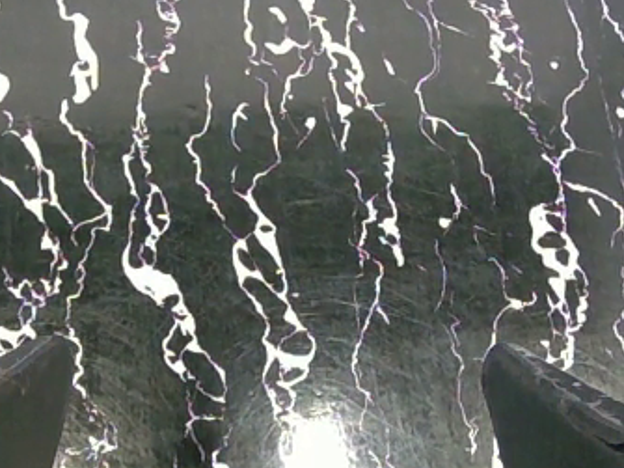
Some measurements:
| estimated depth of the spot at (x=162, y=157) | 15 inches |
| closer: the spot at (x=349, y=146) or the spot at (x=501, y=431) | The spot at (x=501, y=431) |
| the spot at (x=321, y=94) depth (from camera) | 16 inches |
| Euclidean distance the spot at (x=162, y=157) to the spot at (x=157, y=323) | 3 inches |
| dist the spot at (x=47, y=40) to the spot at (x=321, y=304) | 8 inches |
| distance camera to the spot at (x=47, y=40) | 15 inches |
